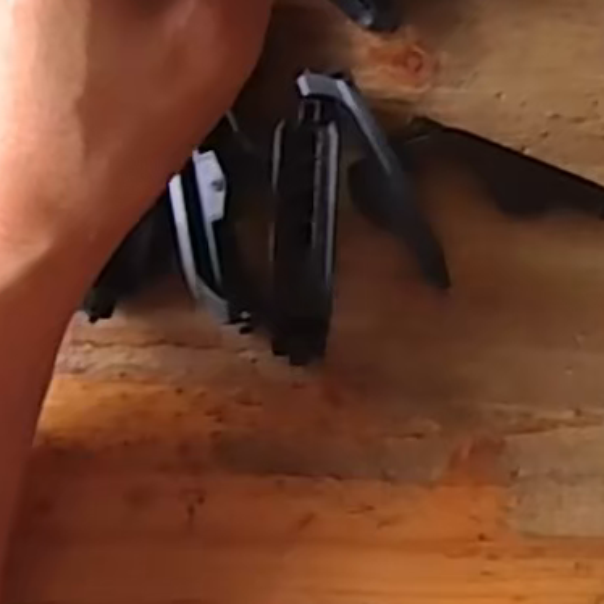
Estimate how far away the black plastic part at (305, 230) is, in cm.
29.2
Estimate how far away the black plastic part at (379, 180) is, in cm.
29.3
